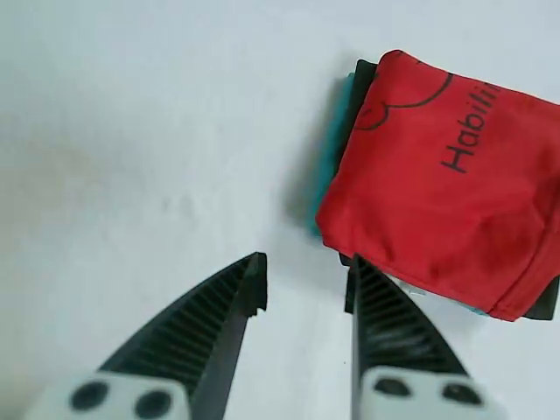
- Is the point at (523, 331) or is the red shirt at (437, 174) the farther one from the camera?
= point at (523, 331)
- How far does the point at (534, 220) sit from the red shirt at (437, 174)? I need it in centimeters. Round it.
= 6
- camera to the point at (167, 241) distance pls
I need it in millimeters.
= 278
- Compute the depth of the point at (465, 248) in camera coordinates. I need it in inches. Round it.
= 10
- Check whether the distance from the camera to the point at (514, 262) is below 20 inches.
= Yes.
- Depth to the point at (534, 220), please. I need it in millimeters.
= 248
